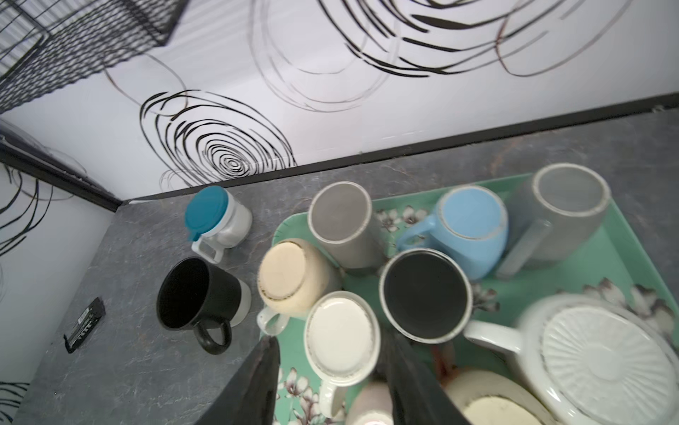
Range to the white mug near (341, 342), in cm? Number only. 23.7
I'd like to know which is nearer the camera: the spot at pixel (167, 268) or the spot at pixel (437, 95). spot at pixel (437, 95)
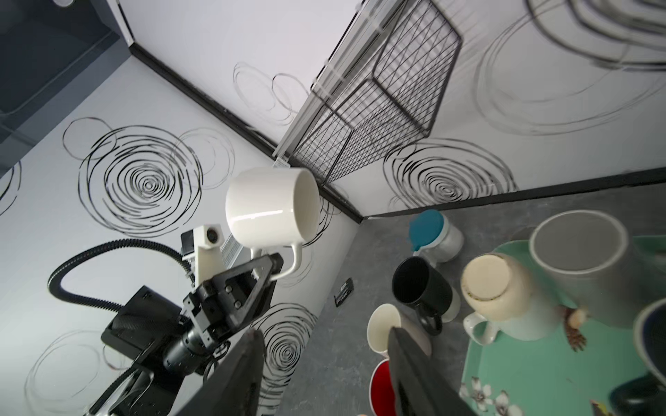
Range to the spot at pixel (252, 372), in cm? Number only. 7.9
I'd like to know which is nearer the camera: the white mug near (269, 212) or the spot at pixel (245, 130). white mug near (269, 212)
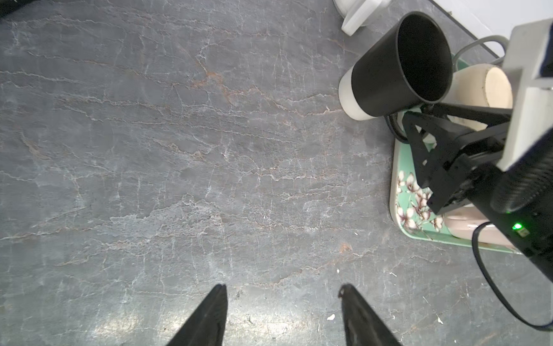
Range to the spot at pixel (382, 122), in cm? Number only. 32.2
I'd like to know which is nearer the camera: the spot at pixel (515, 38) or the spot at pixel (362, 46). spot at pixel (515, 38)
